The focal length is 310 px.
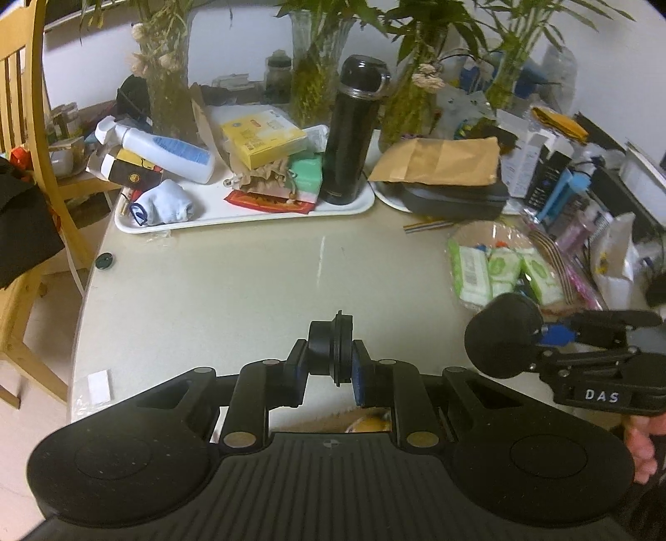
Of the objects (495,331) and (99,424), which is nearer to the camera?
(99,424)

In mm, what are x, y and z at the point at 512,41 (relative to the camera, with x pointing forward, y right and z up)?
(423, 385, 500)

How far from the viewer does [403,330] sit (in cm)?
37.5

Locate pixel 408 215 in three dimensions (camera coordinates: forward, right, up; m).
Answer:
(0.518, 0.135, 0.108)

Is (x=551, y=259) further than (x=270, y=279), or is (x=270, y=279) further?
(x=551, y=259)

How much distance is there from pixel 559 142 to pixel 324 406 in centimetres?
69.5

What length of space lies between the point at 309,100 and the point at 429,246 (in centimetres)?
32.1

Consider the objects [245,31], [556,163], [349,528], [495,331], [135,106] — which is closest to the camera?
[349,528]

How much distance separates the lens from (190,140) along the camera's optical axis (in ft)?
1.582

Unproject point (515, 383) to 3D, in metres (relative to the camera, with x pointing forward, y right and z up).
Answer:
(0.343, 0.248, -0.142)

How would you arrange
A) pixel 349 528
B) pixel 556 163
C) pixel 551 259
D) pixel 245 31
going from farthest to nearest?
pixel 245 31 → pixel 556 163 → pixel 551 259 → pixel 349 528

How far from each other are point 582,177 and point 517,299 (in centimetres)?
53.6

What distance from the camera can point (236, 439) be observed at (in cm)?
6.0

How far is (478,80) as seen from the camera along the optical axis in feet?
2.825

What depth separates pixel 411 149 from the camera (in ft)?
1.479

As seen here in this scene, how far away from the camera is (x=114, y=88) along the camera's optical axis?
0.705 m

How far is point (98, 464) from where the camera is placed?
0.041 meters

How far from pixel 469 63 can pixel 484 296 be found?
100.3 cm

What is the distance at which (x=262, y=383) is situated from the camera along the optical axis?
3.46 inches

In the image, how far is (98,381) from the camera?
0.867 ft

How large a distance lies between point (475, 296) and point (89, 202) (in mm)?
1021

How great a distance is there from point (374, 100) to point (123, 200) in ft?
1.369

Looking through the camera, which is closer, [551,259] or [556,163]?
[551,259]
